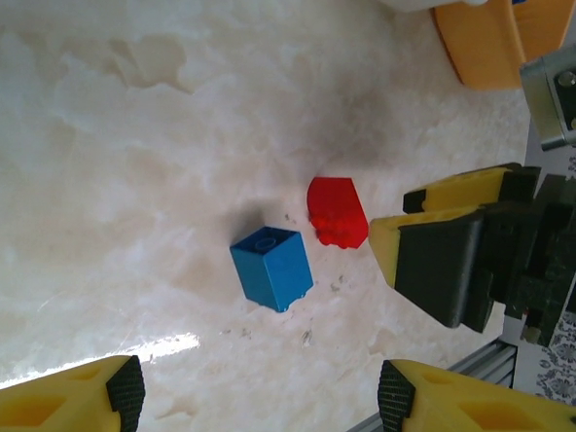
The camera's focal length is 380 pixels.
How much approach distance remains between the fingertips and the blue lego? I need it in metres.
0.118
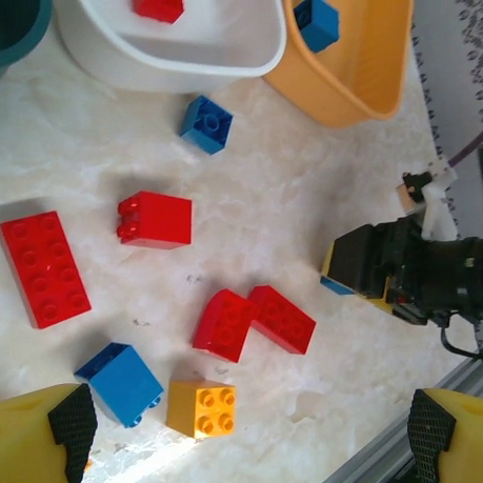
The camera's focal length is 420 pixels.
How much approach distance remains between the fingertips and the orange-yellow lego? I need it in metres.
0.128
